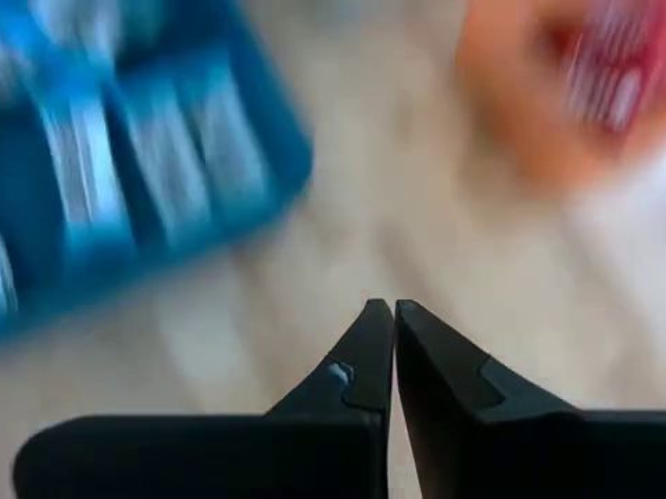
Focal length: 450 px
Q1. Please tell me whether the surface at x=654, y=257 or the surface at x=81, y=200 is farther from the camera. Format: JSON
A1. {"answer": "surface at x=654, y=257"}

Q2. Which is at a greater distance from the camera, the surface at x=92, y=269 or the surface at x=401, y=194? Format: JSON
A2. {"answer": "surface at x=401, y=194"}

Q3. How far would I have to move to get from the surface at x=82, y=180 to the surface at x=507, y=114 in a straight line, in m? Format: JSON
A3. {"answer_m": 0.229}

Q4. From this vantage point, how far off is the surface at x=82, y=180, in m? Format: JSON
A4. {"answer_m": 0.214}

Q5. From where this photo was taken, how far away is the surface at x=140, y=467, in m? Format: JSON
A5. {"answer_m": 0.035}

Q6. What's the range from the camera to the surface at x=507, y=114, in m? Format: JSON
A6. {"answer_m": 0.260}

Q7. Distance of the surface at x=81, y=200 relative to the surface at x=92, y=269, in m? Format: JSON
A7. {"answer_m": 0.033}

